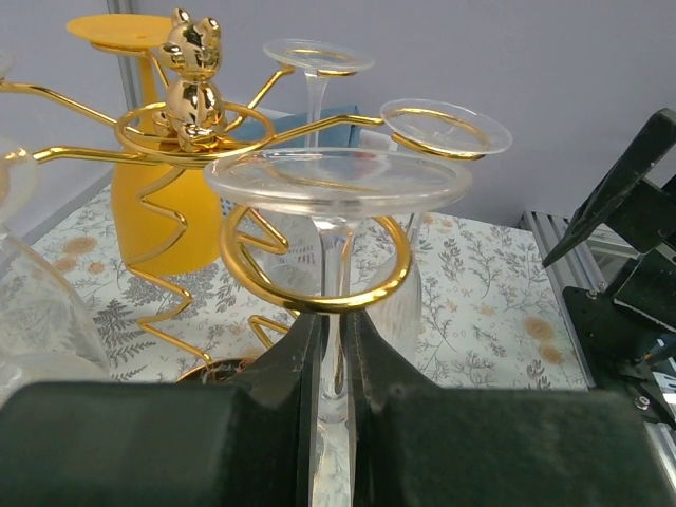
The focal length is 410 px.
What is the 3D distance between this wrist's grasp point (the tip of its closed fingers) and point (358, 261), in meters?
0.439

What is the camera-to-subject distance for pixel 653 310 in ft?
1.372

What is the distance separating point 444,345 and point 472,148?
13.80 inches

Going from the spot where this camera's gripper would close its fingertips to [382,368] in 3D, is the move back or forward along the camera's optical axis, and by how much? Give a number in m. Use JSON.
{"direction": "back", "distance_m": 0.063}

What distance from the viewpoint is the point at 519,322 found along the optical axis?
530 millimetres

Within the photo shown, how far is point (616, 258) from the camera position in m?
0.710

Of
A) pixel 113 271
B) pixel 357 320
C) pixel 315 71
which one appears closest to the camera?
pixel 357 320

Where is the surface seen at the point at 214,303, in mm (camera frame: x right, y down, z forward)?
(-150, 53, 490)

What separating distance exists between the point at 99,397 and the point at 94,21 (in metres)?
0.285

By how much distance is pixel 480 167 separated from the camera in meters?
0.725

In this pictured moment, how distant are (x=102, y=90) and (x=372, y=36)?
0.441 metres

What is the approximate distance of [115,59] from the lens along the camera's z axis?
2.210ft

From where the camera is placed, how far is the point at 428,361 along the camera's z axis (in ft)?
1.518

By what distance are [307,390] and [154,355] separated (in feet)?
1.278

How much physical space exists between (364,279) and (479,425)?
20.70 inches

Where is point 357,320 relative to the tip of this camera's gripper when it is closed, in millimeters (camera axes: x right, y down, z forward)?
(9, -1, -29)

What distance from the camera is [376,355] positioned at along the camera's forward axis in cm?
9.5

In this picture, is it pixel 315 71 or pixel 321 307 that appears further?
pixel 315 71

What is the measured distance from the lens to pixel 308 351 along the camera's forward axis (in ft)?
0.322

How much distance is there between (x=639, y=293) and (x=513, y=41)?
1.313 feet

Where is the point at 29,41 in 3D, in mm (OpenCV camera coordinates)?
(-390, -272, 510)

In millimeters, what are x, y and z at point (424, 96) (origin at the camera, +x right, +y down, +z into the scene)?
(136, -265, 667)

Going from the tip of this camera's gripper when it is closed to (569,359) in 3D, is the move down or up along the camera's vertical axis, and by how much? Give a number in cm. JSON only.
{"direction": "down", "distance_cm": 10.2}

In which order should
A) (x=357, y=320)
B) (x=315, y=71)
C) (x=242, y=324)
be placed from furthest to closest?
1. (x=242, y=324)
2. (x=315, y=71)
3. (x=357, y=320)

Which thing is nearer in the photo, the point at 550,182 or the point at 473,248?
the point at 473,248

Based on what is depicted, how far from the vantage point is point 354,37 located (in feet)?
2.073

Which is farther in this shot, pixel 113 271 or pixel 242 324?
pixel 113 271
